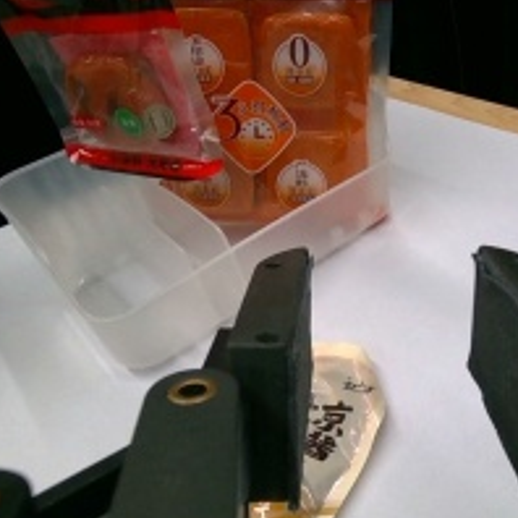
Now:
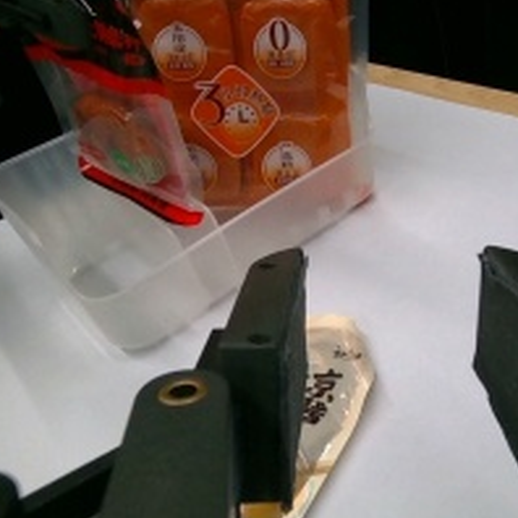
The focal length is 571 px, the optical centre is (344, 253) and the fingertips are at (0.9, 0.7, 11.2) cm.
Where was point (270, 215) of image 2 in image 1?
[283, 236]
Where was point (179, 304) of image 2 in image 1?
[187, 324]
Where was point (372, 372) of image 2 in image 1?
[384, 405]
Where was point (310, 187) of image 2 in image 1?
[324, 207]
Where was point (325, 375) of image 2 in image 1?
[335, 407]
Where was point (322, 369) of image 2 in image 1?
[332, 401]
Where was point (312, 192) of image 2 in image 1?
[326, 212]
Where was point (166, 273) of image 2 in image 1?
[175, 292]
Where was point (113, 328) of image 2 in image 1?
[120, 346]
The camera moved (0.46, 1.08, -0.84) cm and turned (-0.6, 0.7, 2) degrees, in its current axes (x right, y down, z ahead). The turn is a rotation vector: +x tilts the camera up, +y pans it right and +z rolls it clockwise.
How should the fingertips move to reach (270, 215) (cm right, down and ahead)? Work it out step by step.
Same point in image 1: (283, 236)
Lens distortion: small
Corrected for the turn = (283, 236) rotated by (0.6, -0.7, -2) degrees = (275, 232)
Parallax in y = 232 - 215 = 17 px
Pixels from centre = 232 - 253 = -21 px
Depth = (focal length * move down - pixels from centre * move ahead) / parallax = (571 * 1.08 - (-21) * (-0.84)) / 17 = (616.68 - 17.64) / 17 = 599.04 / 17 = 35.2 cm
Right of the camera = (x - centre x) * depth / focal length = (270 - 344) * 35.2 / 571 = -4.6 cm
Down from the camera = (y - centre y) * depth / focal length = (215 - 253) * 35.2 / 571 = -2.3 cm
From the fingertips = (right, down, depth) - fingertips = (-4.6, -2.3, 35.2) - (0.9, 0.7, 11.2) = (-5.5, -3.0, 24.0) cm
If I closed now, would that point be between the fingertips? no
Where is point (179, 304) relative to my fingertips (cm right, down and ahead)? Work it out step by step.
Same point in image 1: (187, 324)
Lens distortion: small
Corrected for the turn = (187, 324) rotated by (0.6, -0.7, -2) degrees = (182, 324)
Parallax in y = 324 - 304 = 20 px
Pixels from centre = 324 - 253 = 71 px
Depth = (focal length * move down - pixels from centre * move ahead) / parallax = (571 * 1.08 - 71 * (-0.84)) / 20 = (616.68 - (-59.64)) / 20 = 676.32 / 20 = 33.8 cm
Right of the camera = (x - centre x) * depth / focal length = (179 - 344) * 33.8 / 571 = -9.8 cm
Down from the camera = (y - centre y) * depth / focal length = (304 - 253) * 33.8 / 571 = 3.0 cm
From the fingertips = (right, down, depth) - fingertips = (-9.8, 3.0, 33.8) - (0.9, 0.7, 11.2) = (-10.7, 2.3, 22.6) cm
If I closed now, would that point be between the fingertips? no
